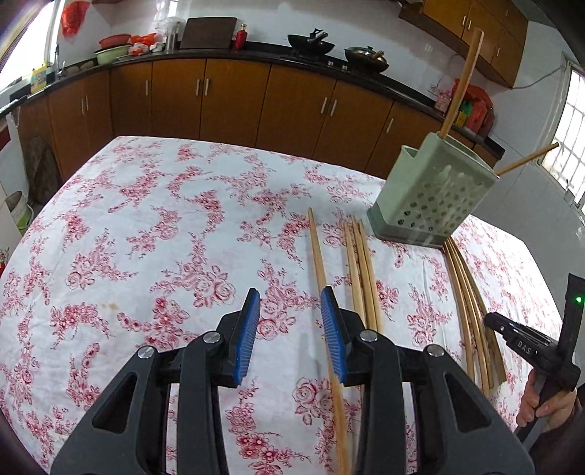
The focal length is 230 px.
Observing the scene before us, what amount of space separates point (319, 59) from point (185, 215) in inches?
58.08

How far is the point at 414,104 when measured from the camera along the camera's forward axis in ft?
3.558

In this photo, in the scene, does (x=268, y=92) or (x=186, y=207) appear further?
(x=268, y=92)

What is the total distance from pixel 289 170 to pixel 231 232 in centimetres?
14.3

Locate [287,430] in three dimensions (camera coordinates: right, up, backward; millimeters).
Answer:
(-3, -127, -108)

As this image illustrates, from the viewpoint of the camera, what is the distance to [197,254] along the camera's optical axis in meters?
0.188

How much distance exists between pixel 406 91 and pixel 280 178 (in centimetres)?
191.8

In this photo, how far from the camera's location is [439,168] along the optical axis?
185mm

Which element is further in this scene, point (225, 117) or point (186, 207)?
point (225, 117)

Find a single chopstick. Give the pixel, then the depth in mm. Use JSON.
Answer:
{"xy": [317, 249], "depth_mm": 225}

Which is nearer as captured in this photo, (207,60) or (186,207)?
(186,207)

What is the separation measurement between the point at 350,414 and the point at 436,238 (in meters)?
0.254

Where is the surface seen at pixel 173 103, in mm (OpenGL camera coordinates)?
(-742, 843, -1088)

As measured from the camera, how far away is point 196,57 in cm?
89.7

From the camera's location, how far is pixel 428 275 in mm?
238

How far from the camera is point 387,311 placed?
0.193 meters

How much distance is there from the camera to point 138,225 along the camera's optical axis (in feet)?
0.620

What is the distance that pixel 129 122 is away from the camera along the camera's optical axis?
113.2 cm
